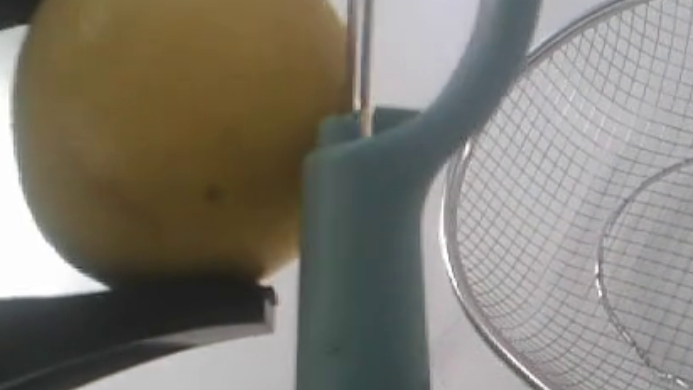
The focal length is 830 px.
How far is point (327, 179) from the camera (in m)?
0.112
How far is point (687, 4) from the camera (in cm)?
33.2
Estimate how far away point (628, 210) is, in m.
0.360
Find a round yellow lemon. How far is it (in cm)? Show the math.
Location: (181, 66)
Edges: (12, 103), (343, 103)
Apparent size = 343 − 12 = 331 px
Actual size ≈ 5.1 cm
Depth = focal length × actual size / apparent size = 830 × 5.1 / 331 = 12.8 cm
